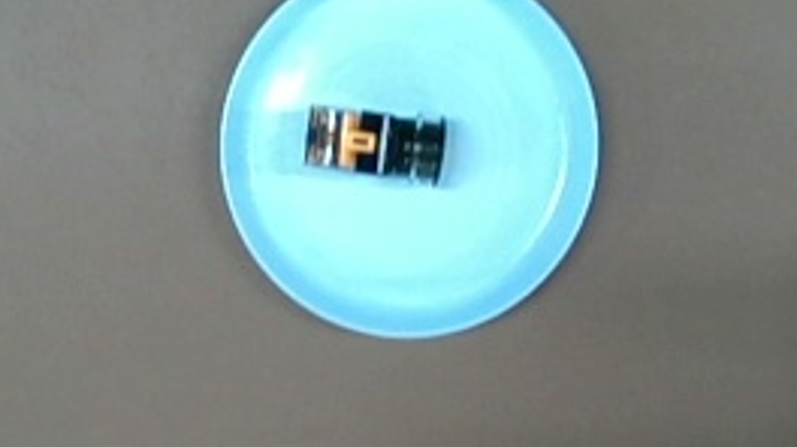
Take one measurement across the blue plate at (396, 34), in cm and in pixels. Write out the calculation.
Real size ≈ 18.5 cm
Opposite edges: (221, 146), (596, 146)
Apparent size = 596 - 221 = 375 px
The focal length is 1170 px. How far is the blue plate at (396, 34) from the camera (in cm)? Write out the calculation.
Depth = focal length × real size / apparent size = 1170 × 18.5 / 375 = 57.7 cm
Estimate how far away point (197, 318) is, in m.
0.611
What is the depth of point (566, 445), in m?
0.616
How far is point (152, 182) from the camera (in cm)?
59.9
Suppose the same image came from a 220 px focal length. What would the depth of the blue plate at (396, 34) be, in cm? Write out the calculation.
Depth = focal length × real size / apparent size = 220 × 18.5 / 375 = 10.9 cm
